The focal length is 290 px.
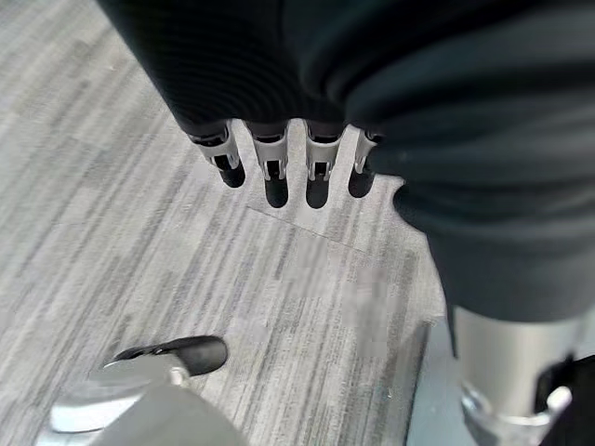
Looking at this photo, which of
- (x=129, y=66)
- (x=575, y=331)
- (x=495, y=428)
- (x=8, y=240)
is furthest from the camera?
(x=129, y=66)

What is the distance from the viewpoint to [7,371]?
1.494ft

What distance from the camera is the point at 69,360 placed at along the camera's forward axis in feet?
1.560

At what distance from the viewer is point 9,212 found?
1.667 feet

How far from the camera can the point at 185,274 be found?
540 millimetres

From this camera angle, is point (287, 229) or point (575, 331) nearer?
point (575, 331)

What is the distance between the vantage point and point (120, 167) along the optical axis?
22.22 inches

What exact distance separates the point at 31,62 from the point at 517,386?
0.880 meters

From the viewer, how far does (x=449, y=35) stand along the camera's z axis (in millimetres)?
47

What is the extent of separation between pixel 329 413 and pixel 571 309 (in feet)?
1.834

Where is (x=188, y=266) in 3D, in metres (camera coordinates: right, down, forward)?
(-0.216, 0.050, 0.545)

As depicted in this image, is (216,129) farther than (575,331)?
Yes

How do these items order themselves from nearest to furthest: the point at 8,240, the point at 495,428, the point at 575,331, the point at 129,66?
the point at 575,331 < the point at 495,428 < the point at 8,240 < the point at 129,66

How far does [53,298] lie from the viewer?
492 mm

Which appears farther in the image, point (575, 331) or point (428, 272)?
point (428, 272)

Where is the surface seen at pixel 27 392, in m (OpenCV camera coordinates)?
(-0.436, 0.242, 0.454)

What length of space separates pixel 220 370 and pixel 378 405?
0.303 meters

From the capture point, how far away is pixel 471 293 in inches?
2.74

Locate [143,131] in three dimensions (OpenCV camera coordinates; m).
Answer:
(-0.323, -0.219, 0.591)

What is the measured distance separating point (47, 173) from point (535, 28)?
71.3 cm

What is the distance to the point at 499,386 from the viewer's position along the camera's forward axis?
0.081 metres

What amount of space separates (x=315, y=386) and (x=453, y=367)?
24.2 centimetres

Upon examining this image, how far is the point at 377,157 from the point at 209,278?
524 millimetres
